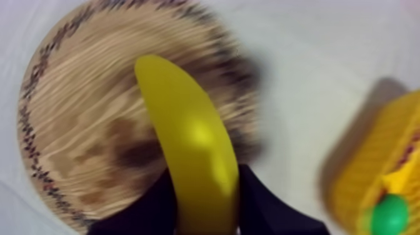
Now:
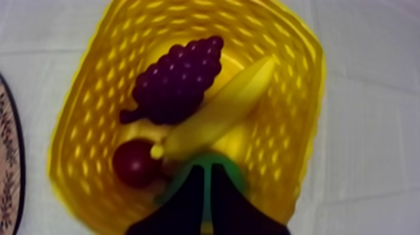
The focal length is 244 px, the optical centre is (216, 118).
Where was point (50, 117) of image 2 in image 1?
[293, 124]
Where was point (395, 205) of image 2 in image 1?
out of view
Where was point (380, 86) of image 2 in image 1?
out of view
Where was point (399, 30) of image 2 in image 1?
out of view
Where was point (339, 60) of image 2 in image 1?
out of view
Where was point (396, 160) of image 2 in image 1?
out of view
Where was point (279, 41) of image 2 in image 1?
out of view
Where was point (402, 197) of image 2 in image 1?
out of view
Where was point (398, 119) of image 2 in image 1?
out of view
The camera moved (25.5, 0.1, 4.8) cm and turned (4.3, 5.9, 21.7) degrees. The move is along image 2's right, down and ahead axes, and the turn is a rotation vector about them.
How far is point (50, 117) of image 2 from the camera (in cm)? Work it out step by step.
Match in image 1: (293, 124)
Lens distortion: too large to triangulate
Depth ≈ 23.4 cm
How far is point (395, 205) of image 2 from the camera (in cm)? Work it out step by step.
Match in image 1: out of view, so can't triangulate
Depth ≈ 28.6 cm
